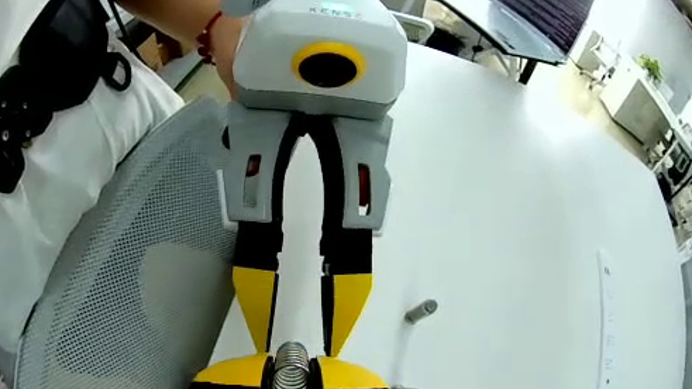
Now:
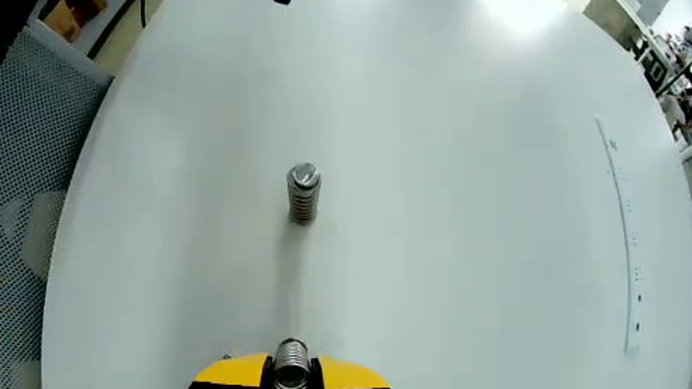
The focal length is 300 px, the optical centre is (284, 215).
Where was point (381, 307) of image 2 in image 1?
[442, 371]
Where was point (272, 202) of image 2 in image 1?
[394, 307]
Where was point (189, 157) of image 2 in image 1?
hidden
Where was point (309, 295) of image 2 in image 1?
[407, 361]
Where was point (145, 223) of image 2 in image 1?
[314, 308]
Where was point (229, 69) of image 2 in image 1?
hidden
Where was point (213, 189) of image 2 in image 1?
hidden
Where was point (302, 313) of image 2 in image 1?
[402, 370]
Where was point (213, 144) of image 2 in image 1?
hidden
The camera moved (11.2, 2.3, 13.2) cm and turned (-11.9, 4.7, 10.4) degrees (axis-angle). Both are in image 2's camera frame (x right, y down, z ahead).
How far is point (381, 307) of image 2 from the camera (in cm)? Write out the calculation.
Match in image 1: (442, 371)
Lens distortion: too large to triangulate
Depth by eye ≈ 16.8 cm
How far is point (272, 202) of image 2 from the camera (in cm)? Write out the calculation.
Match in image 1: (394, 307)
Lens distortion: too large to triangulate
Depth by eye ≈ 18.9 cm
